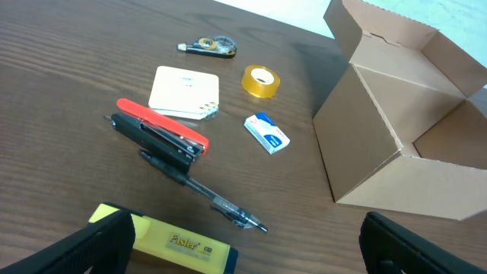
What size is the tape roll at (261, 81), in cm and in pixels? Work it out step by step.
Actual size ≈ 5.2 cm
Edges: (244, 75), (277, 88)
Size in the image = √((277 − 244)² + (88 − 75)²) = 35 px
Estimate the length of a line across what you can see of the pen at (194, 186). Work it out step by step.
Actual size ≈ 13.3 cm
Edges: (139, 150), (254, 226)
Size in the image = √((254 − 139)² + (226 − 150)²) = 138 px
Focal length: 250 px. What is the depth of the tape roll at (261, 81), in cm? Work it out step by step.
Distance from the camera = focal length × actual size ÷ size in the image = 250 × 5.2 ÷ 35 = 37.1 cm
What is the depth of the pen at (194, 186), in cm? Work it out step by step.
Distance from the camera = focal length × actual size ÷ size in the image = 250 × 13.3 ÷ 138 = 24.1 cm
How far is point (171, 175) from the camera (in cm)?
23.4
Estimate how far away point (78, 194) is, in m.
0.204
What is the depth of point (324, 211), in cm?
26.8
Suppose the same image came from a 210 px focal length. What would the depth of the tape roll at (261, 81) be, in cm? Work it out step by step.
Distance from the camera = focal length × actual size ÷ size in the image = 210 × 5.2 ÷ 35 = 31.2 cm
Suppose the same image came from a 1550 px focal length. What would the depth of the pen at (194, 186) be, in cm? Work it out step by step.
Distance from the camera = focal length × actual size ÷ size in the image = 1550 × 13.3 ÷ 138 = 149.4 cm
